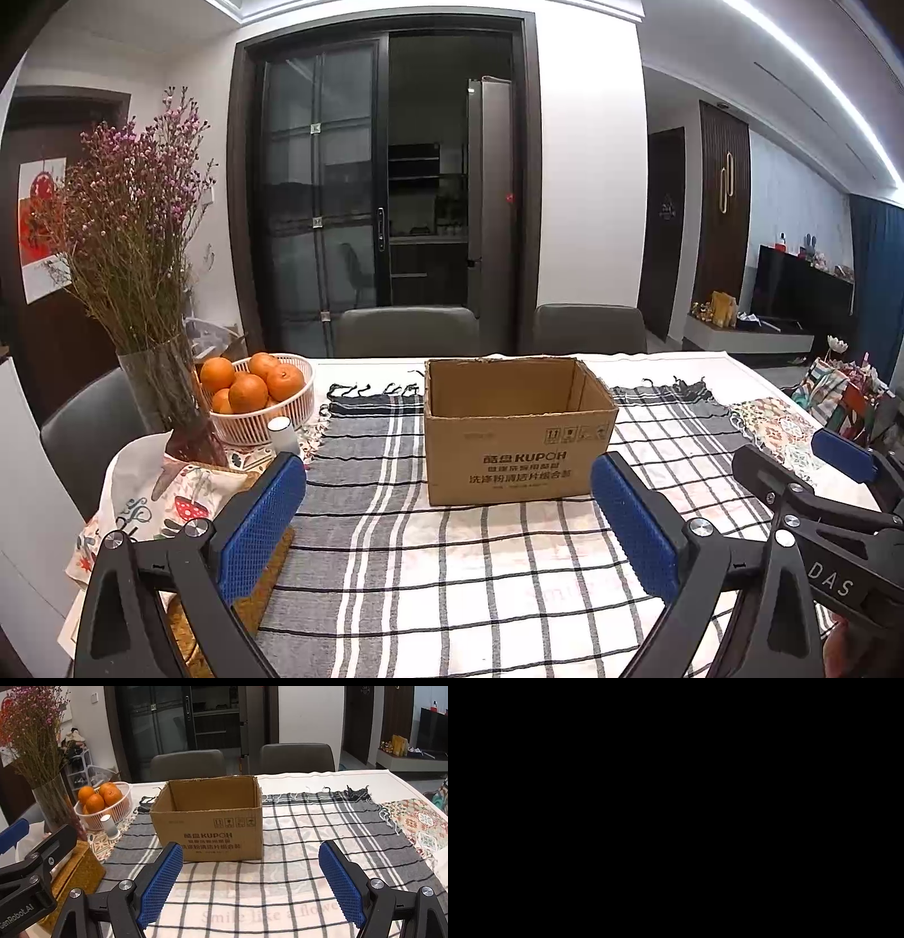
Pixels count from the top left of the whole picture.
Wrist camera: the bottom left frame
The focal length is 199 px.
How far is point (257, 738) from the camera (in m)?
1.839
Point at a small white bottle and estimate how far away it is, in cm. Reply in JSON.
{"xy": [107, 825], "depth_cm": 47.8}
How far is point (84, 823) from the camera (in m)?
0.519
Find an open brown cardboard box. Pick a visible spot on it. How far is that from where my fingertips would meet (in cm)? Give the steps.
Where the fingertips would meet: pixel (251, 844), depth: about 12.9 cm
Open brown cardboard box: pixel (212, 819), depth: about 37.5 cm
Ahead = object depth - fingertip depth = 37.5 - 12.9 = 24.6 cm
Right of the fingertips: about -7.4 cm
Down from the fingertips: about 2.1 cm
Distance = sqrt(ahead^2 + right^2 + down^2) = sqrt(24.6^2 + (-7.4)^2 + 2.1^2) = 25.8 cm
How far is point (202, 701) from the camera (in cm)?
349.7
